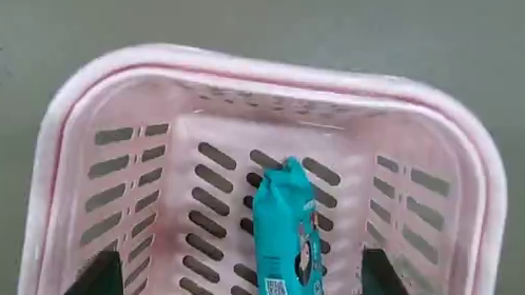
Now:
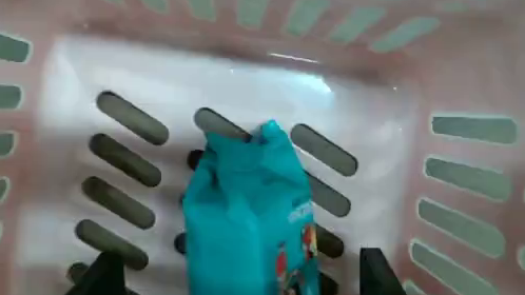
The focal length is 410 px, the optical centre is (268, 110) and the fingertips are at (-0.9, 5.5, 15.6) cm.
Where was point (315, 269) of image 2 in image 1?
[317, 235]
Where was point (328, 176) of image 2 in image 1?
[323, 185]
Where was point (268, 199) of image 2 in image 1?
[294, 199]
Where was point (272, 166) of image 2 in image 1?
[295, 183]
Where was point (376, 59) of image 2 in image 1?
[346, 125]
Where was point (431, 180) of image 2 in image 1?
[375, 189]
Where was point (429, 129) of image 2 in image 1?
[375, 161]
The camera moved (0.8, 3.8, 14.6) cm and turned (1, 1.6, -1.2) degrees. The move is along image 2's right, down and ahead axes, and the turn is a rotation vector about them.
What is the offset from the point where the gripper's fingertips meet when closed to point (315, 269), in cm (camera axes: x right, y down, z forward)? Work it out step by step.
Match in image 1: (317, 235)
Lens distortion: small, but there's too little parallax to triangulate reliably
Depth: about 15.6 cm
Right of the camera = (x - centre x) * depth / focal length = (315 - 268) * 15.6 / 410 = 1.8 cm
Down from the camera = (y - centre y) * depth / focal length = (269 - 110) * 15.6 / 410 = 6.0 cm
From the fingertips = (right, down, depth) - fingertips = (1.8, 6.0, 15.6) - (-0.9, 5.5, 15.6) = (2.7, 0.5, 0.0) cm
Between the fingers? maybe
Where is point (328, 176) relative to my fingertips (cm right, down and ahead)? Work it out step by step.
Match in image 1: (323, 185)
Lens distortion: small, but there's too little parallax to triangulate reliably
Depth: about 17.5 cm
Right of the camera = (x - centre x) * depth / focal length = (328 - 268) * 17.5 / 410 = 2.6 cm
Down from the camera = (y - centre y) * depth / focal length = (176 - 110) * 17.5 / 410 = 2.8 cm
From the fingertips = (right, down, depth) - fingertips = (2.6, 2.8, 17.5) - (-0.9, 5.5, 15.6) = (3.5, -2.7, 1.9) cm
Between the fingers? no
